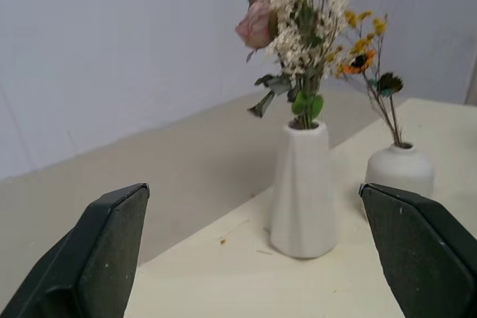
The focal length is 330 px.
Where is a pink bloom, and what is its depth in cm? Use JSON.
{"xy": [254, 25], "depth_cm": 30.1}
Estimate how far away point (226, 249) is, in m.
0.385
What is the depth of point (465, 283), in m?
0.061
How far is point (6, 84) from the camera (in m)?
0.553
